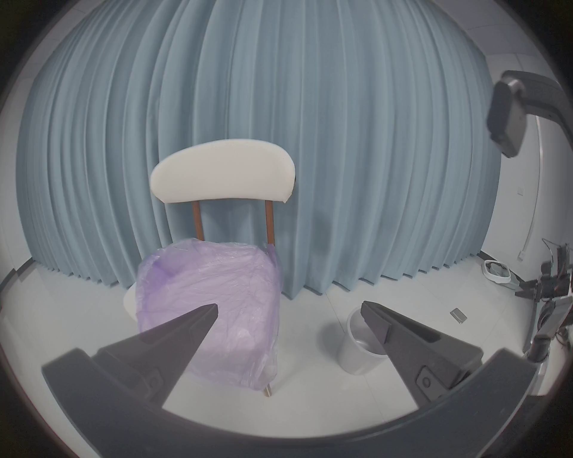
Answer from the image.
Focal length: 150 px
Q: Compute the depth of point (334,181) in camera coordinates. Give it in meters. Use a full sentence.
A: Measured from the camera, point (334,181) is 0.615 m away.
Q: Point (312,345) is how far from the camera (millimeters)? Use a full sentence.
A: The distance between the lens and point (312,345) is 595 mm.
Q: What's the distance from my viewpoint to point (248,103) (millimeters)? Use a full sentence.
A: Along the camera's viewing axis, point (248,103) is 470 mm out.
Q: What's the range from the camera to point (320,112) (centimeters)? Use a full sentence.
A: The distance from the camera to point (320,112) is 54.7 cm.
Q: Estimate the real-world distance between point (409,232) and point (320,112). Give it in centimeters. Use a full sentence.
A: The estimated distance from point (320,112) to point (409,232) is 85.8 cm.
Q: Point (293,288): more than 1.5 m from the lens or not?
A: No
